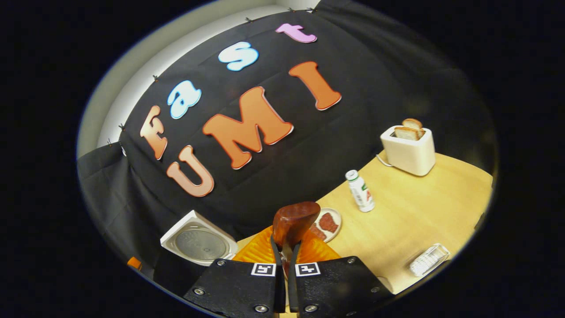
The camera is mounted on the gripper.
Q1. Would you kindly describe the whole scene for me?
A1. A fisheye view shows a black gripper with orange fingers reaching over a light wooden table. On and around the table are a white toaster with bread in it, a white bottle, a plate with something reddish-brown on it, and a few other items. Behind them, a black curtain carries colourful letters spelling "Fast UMI".

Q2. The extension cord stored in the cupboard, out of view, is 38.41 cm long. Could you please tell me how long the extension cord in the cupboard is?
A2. The extension cord in the cupboard is 38.41 cm long.

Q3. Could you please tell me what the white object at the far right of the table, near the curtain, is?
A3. A toaster with bread in it

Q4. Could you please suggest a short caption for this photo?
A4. Gripper view of a tabletop and colourful letters

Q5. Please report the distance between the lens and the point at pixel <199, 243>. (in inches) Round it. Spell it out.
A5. Twelve inches.

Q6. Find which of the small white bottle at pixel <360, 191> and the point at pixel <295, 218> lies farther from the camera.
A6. The small white bottle.

